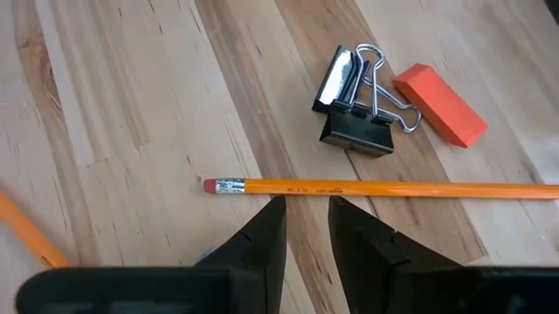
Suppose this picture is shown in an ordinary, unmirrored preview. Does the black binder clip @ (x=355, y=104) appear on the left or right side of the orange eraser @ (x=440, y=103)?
left

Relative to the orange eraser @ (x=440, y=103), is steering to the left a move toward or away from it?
away from

